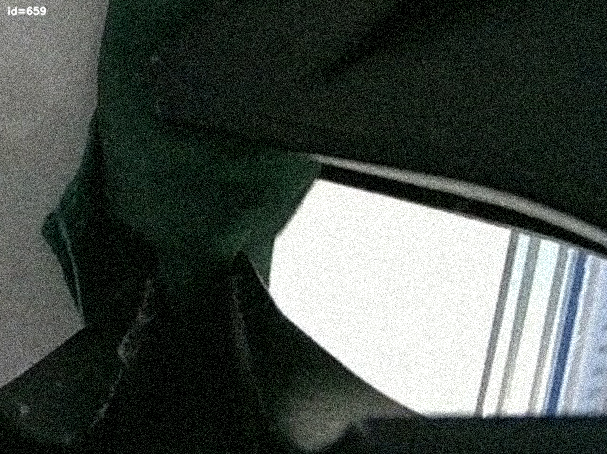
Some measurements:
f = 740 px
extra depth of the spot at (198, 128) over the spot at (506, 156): 0.028 m
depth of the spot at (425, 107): 0.091 m
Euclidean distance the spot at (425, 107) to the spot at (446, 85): 0.004 m
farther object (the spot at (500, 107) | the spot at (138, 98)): the spot at (138, 98)
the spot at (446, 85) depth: 0.090 m
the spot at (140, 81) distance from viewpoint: 0.128 m
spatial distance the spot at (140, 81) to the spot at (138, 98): 0.003 m
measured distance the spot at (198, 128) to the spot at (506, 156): 0.048 m
